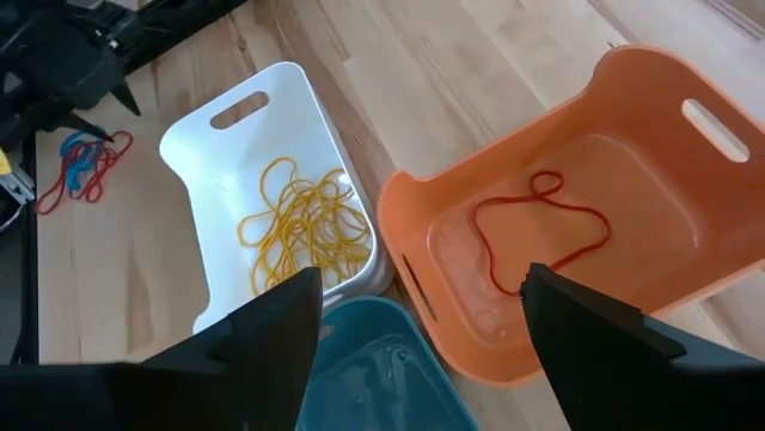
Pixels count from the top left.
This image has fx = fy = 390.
<question>Looking at the picture, is the white basket @ <219, 159> to the right or to the left of the fingertips?
A) left
B) right</question>
<answer>A</answer>
<question>Compared to the orange basket @ <643, 168>, does the white basket @ <219, 159> lie to the left or the right in this wrist-camera image?
A) left
B) right</question>
<answer>A</answer>
<question>Can you tell me whether moving the gripper 10 centimetres forward would leave its fingertips short of the white basket @ <219, 159>?
A) Yes
B) No</question>
<answer>A</answer>
